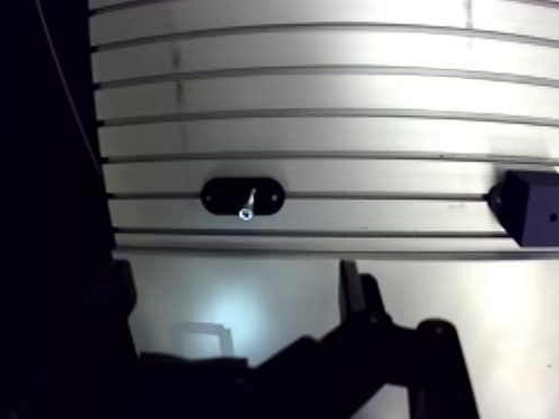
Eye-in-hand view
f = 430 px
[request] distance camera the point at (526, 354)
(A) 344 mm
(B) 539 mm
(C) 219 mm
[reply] B
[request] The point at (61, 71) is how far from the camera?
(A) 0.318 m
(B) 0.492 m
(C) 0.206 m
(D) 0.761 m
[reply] B
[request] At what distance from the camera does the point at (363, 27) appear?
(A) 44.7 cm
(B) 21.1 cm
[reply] A
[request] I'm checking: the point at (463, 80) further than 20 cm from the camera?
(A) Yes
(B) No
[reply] A
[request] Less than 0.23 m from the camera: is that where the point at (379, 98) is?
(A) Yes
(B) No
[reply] B
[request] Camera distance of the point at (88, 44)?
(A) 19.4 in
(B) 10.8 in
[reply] A
